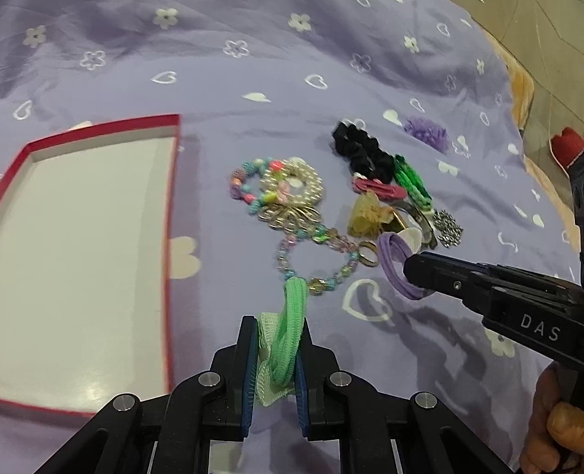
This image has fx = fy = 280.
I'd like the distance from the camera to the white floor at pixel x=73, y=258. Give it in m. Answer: 0.171 meters
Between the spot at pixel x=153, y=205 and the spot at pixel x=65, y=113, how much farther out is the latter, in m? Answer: 0.052 meters
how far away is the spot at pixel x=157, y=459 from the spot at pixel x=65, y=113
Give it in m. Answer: 0.428 meters
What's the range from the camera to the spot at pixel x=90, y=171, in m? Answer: 0.233 meters
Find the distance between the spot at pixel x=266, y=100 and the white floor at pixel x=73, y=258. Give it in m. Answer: 0.302 meters
